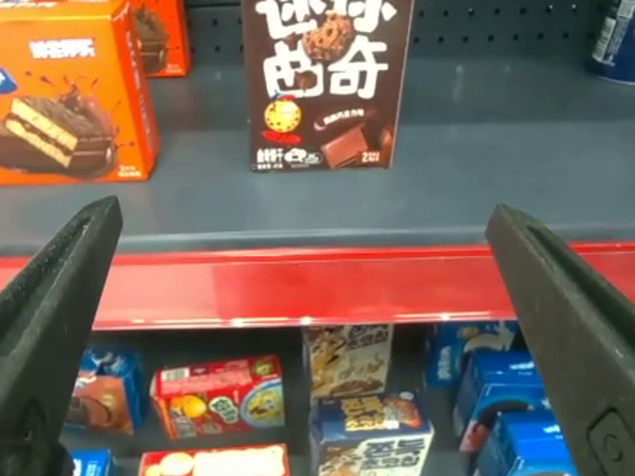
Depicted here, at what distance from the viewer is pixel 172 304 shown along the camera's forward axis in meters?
0.249

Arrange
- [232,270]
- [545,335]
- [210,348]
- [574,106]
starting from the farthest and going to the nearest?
[210,348]
[574,106]
[232,270]
[545,335]

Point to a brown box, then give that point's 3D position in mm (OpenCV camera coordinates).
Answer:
(328, 72), at (6, -92, 267)

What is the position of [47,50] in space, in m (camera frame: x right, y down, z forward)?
(-0.143, -0.100, 0.238)

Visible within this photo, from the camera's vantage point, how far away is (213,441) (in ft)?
1.911

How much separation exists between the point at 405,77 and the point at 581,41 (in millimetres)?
206

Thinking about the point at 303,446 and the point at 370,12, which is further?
the point at 303,446

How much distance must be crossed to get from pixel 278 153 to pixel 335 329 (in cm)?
32.5

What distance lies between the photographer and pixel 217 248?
249 millimetres

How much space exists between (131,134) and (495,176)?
0.745 ft

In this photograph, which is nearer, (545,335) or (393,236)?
(545,335)

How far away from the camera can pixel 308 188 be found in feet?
0.956

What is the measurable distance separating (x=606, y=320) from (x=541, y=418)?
47.1cm

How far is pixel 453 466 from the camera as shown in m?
0.588

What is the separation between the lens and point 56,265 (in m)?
0.092

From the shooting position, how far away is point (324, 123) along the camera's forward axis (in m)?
0.285

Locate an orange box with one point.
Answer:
[5,101]

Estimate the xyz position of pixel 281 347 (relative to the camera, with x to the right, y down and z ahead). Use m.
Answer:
(-0.049, 0.149, 0.645)

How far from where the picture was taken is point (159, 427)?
1.940 feet
